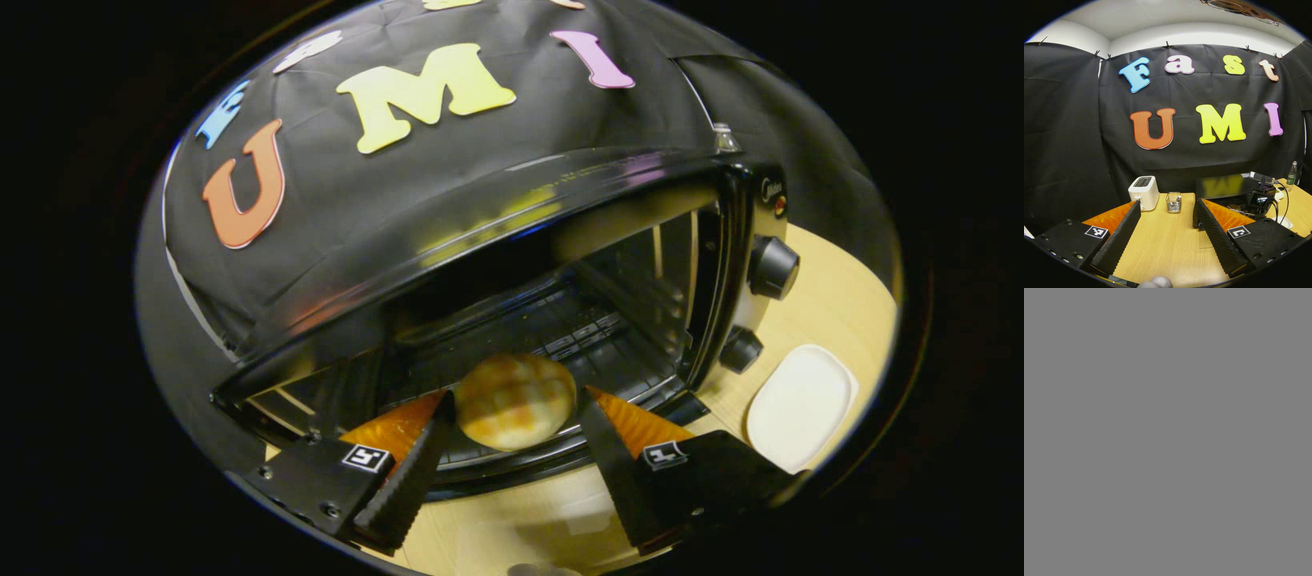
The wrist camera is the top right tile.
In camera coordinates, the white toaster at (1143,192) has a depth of 0.553 meters.
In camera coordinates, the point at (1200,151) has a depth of 0.782 meters.
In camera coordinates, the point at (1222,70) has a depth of 0.763 meters.
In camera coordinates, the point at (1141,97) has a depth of 0.836 meters.
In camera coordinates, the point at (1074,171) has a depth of 0.598 meters.
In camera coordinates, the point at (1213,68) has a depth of 0.768 meters.
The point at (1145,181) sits 0.658 meters from the camera.
